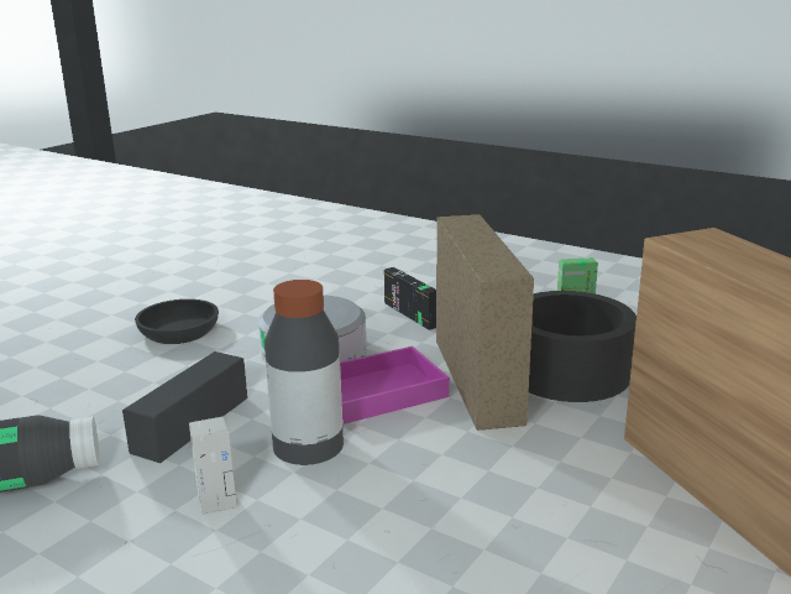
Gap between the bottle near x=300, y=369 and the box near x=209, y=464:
4.2 cm
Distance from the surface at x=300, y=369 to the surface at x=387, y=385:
12.8 cm
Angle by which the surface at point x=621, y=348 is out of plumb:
0°
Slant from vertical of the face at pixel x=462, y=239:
89°
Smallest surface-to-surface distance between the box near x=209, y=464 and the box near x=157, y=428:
5.0 cm
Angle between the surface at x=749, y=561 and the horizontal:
0°
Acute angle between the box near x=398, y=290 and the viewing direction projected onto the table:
32°
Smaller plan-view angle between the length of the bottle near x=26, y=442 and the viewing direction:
73°
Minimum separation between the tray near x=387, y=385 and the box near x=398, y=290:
6.4 cm
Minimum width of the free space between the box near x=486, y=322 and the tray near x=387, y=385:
0.8 cm
